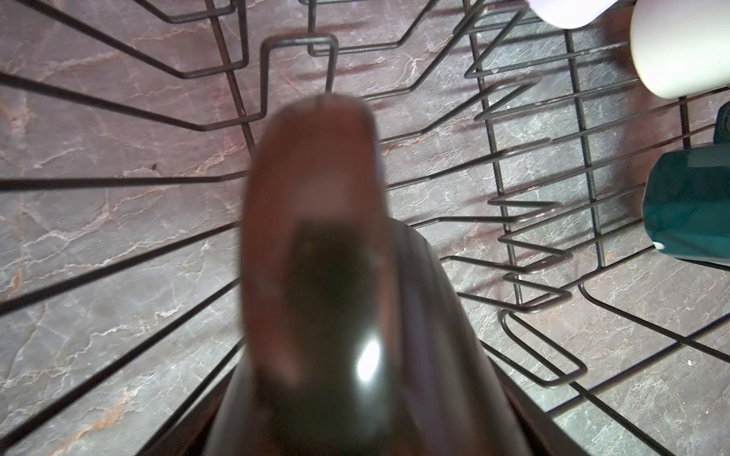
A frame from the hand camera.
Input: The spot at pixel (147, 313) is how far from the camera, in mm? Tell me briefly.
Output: The z-distance from the camera to the spot at pixel (147, 313) is 156mm.
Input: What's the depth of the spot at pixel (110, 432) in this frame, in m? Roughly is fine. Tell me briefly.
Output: The z-distance from the camera to the spot at pixel (110, 432) is 0.16m.
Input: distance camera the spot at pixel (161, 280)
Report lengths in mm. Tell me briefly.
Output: From where the picture was taken, the spot at pixel (161, 280) is about 156mm away.
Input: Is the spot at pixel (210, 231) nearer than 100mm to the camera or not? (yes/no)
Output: No.
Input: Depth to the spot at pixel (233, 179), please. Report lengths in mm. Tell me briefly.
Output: The distance from the camera to the spot at pixel (233, 179) is 161mm.
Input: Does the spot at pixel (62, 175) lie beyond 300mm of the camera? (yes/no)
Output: No.
